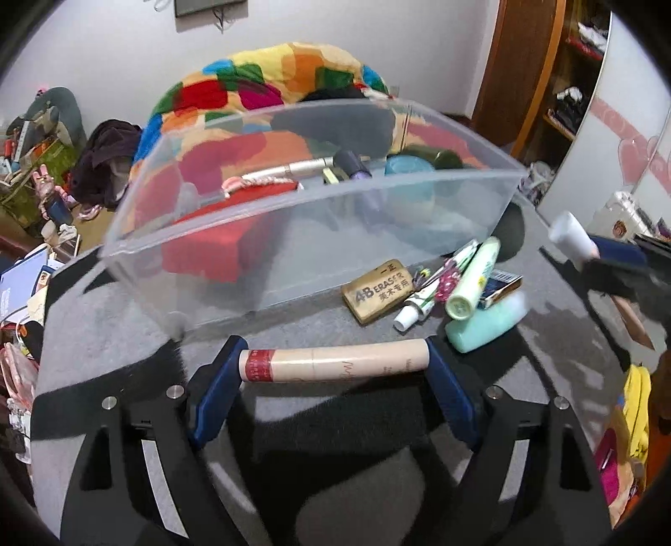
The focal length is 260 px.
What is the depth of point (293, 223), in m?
0.11
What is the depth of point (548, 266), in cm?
18.3
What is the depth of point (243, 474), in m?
0.09
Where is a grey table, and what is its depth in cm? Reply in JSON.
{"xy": [126, 336], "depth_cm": 12.6}
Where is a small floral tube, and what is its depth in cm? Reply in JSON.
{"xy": [424, 298], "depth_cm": 13.8}
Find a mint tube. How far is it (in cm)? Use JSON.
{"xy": [487, 324], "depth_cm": 12.9}
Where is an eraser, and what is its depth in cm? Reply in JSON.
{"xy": [380, 290], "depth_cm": 14.6}
